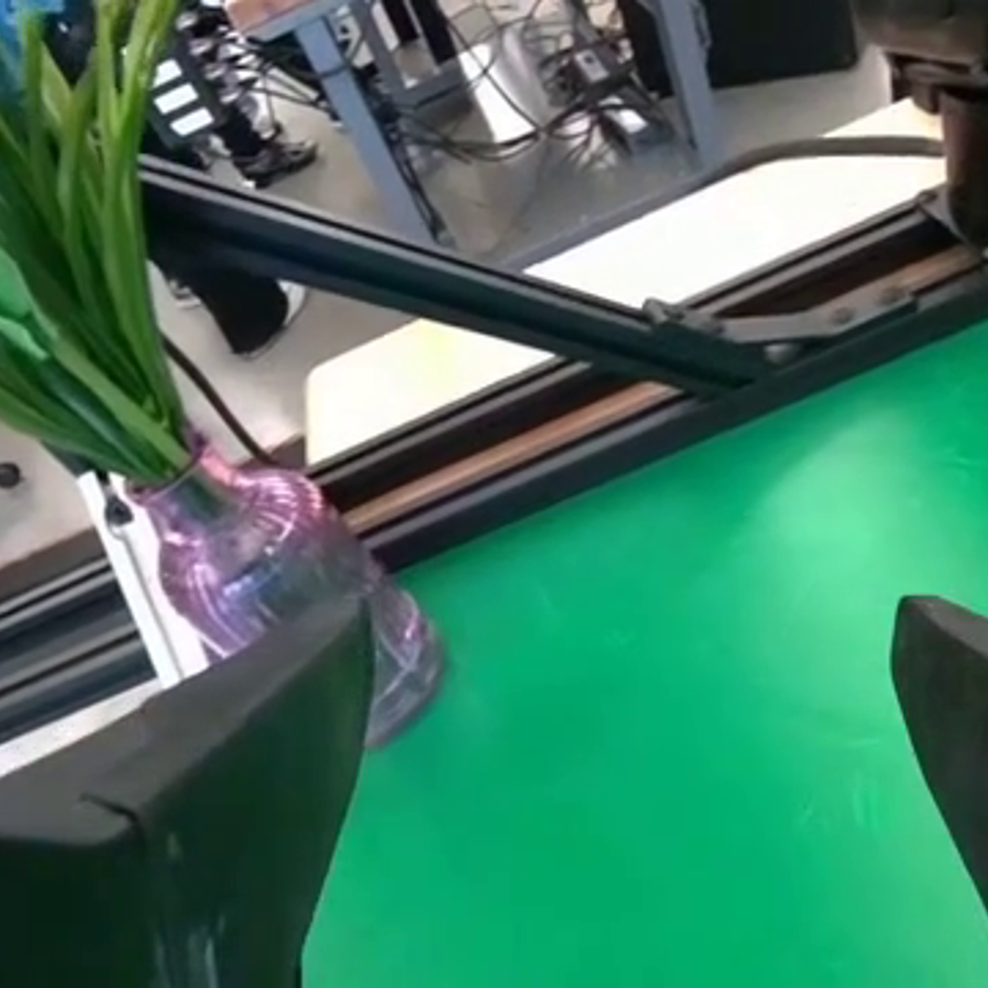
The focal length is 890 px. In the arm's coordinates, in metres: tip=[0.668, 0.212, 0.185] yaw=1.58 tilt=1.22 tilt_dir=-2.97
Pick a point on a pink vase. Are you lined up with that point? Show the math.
Pink vase: pixel (259, 553)
Going straight down, the gripper lands: below the picture
Offset right in the picture ≈ -0.146 m
Offset up in the picture ≈ 0.129 m
Picture right, in the arm's axes = (cos(yaw), sin(yaw)) = (cos(1.58), sin(1.58)) = (-0.009, 1.000)
Picture up, in the arm's axes = (-sin(yaw), cos(yaw)) = (-1.000, -0.009)
Move = offset right · picture right + offset up · picture up = -0.146 · (-0.009, 1.000) + 0.129 · (-1.000, -0.009) = (-0.128, -0.147) m
Goal = tip + move = (0.668, 0.212) + (-0.128, -0.147) = (0.540, 0.065) m
Distance to move = √((-0.128)² + (-0.147)²) = 0.195 m
Lined up (within 0.02 m)? 0.195 ≥ 0.02, so no
